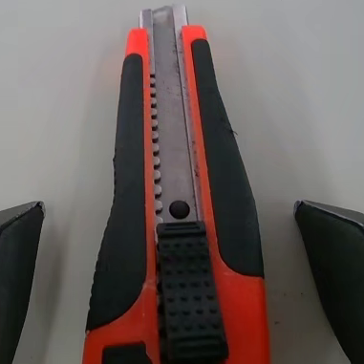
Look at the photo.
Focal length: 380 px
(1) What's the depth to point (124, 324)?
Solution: 6.7 cm
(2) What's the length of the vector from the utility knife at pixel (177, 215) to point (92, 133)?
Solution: 4.9 cm
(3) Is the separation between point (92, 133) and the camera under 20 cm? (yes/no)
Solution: yes
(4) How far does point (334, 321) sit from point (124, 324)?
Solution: 4.7 cm
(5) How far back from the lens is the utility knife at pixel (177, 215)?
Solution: 8.8 cm
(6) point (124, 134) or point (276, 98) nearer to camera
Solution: point (124, 134)
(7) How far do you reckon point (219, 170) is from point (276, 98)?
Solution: 5.6 cm
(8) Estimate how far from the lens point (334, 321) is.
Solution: 8.4 cm
